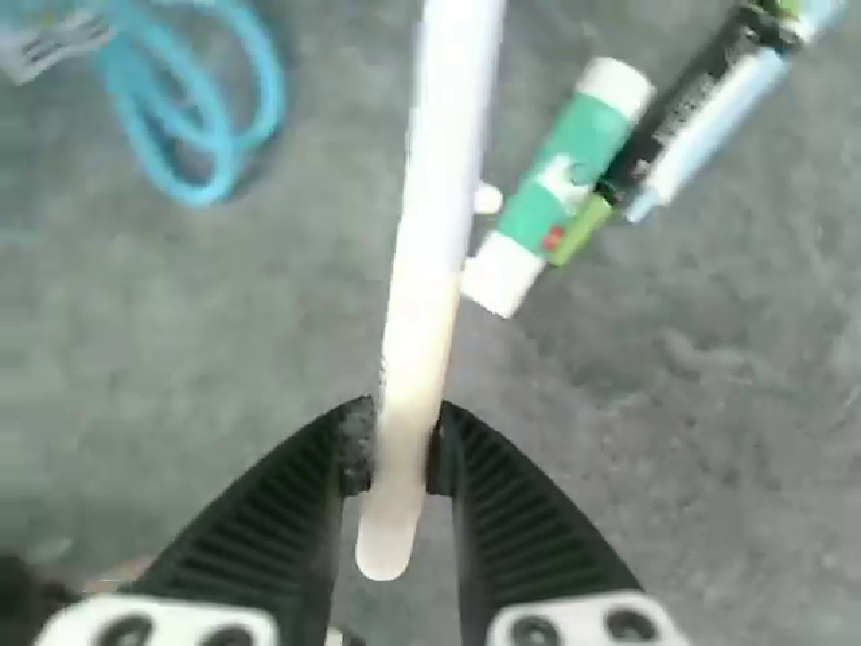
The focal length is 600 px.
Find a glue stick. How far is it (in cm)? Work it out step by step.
Location: (593, 127)
Endpoints: (481, 305), (629, 67)
Size in the image = √((629 − 481)² + (305 − 67)²) = 280 px
Actual size ≈ 8.4 cm
Depth = focal length × actual size / size in the image = 600 × 8.4 / 280 = 18.0 cm
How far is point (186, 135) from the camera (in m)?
0.18
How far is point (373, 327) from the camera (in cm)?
20.6
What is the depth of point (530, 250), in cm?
19.3
